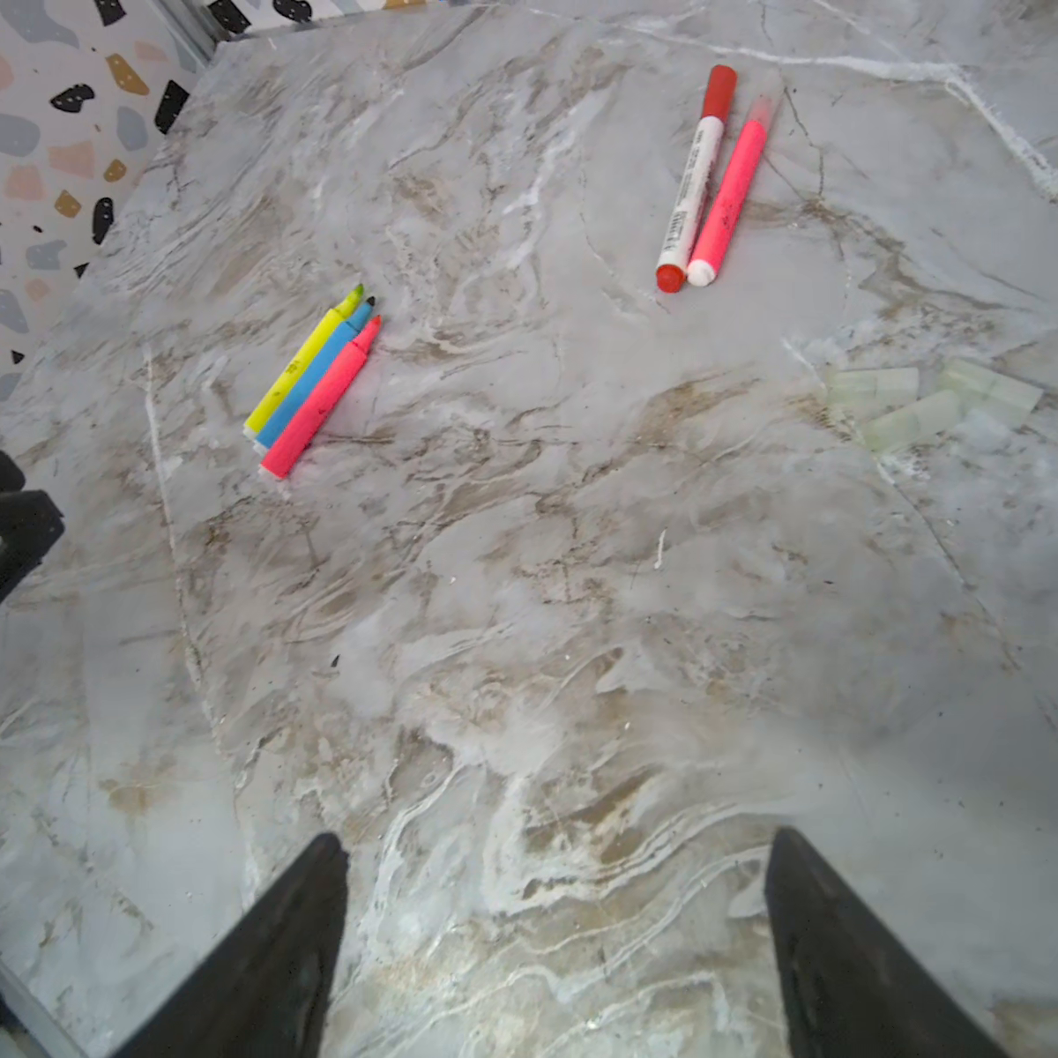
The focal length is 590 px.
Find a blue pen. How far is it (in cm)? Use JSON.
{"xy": [349, 328], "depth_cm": 39.3}
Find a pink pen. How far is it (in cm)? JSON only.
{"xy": [284, 453], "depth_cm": 37.6}
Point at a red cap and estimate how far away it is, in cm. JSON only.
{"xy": [719, 93], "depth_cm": 35.1}
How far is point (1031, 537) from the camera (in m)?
0.233
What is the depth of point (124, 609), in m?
0.391
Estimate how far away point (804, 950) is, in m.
0.080
